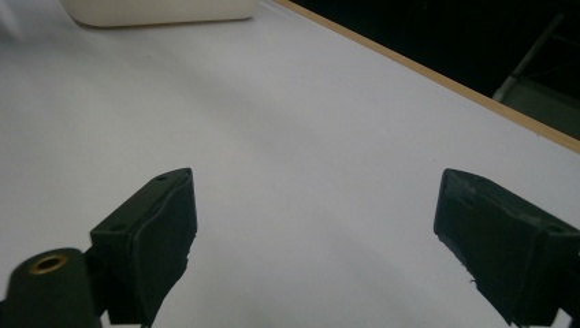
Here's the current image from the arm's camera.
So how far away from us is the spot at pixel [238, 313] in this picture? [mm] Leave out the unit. 141
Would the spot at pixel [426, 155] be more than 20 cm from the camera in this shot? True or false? true
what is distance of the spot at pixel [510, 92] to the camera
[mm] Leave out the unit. 1410
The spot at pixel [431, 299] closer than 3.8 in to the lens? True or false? false
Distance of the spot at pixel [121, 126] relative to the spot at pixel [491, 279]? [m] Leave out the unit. 0.237
